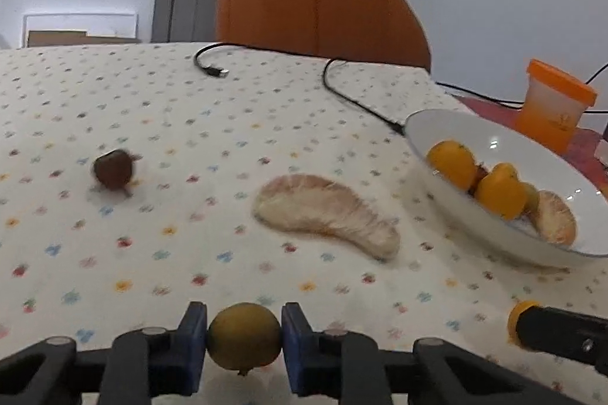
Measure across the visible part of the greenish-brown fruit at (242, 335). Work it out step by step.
Physical span ≈ 2.1 cm
Endpoints: (229, 307), (257, 367)
Span in pixels = √((257 − 229)² + (367 − 307)²) = 66 px
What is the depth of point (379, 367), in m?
0.09
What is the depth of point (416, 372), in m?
0.09
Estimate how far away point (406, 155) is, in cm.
36.0
